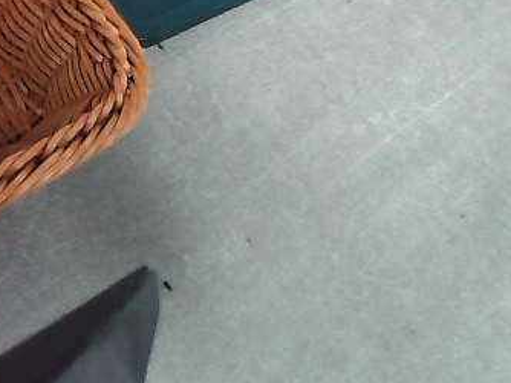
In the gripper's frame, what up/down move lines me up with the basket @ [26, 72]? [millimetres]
down by 20 mm
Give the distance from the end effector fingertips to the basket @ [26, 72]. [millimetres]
244 mm
